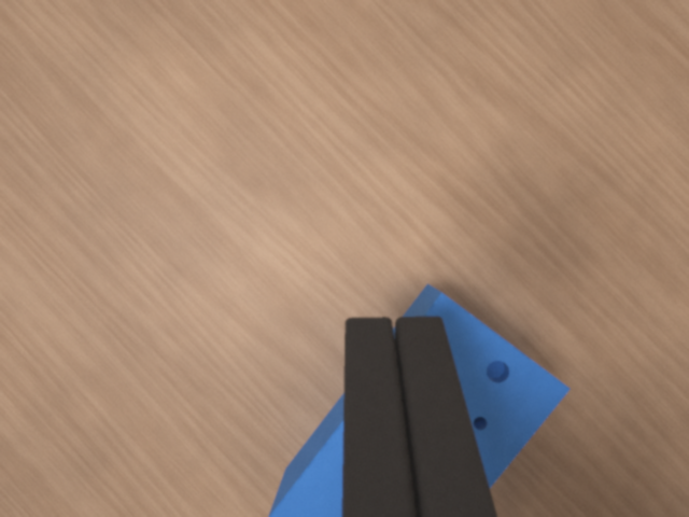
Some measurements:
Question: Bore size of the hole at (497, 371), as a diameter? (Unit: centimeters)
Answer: About 0.7 cm.

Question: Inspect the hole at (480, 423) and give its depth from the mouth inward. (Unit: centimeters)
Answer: About 0.6 cm.

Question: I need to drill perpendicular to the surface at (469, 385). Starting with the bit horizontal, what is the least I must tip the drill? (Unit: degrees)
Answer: About 90 deg.

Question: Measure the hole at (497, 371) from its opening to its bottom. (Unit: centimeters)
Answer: About 0.5 cm.

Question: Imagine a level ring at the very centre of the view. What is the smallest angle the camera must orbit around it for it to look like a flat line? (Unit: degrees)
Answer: About 86 deg.

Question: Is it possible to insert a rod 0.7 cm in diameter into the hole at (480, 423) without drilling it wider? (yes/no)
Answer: No.

